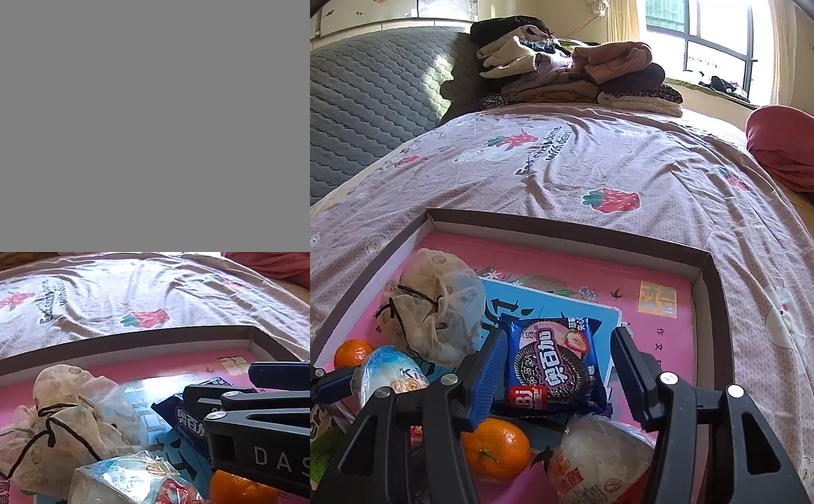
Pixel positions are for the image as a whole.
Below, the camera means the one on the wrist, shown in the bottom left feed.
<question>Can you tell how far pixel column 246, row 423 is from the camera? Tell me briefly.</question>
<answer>Roughly 7.3 centimetres from the viewpoint.</answer>
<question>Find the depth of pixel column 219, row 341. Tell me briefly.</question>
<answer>That's 27.9 centimetres.</answer>
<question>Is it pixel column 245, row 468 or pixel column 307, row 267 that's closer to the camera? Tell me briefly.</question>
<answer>That's pixel column 245, row 468.</answer>
